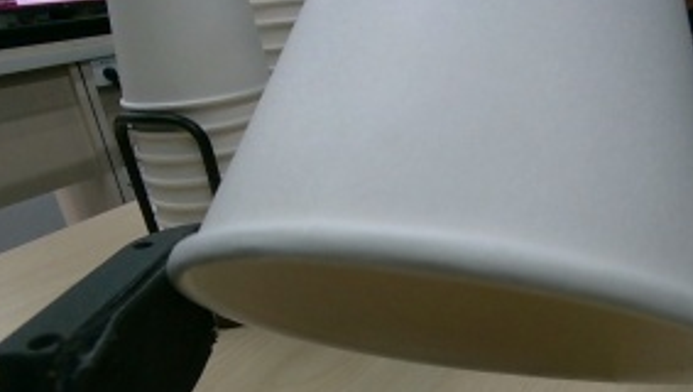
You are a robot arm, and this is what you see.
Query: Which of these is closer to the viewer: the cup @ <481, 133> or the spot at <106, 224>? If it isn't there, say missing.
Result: the cup @ <481, 133>
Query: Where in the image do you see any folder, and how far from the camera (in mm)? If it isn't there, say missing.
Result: missing
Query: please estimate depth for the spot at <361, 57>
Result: 77 mm
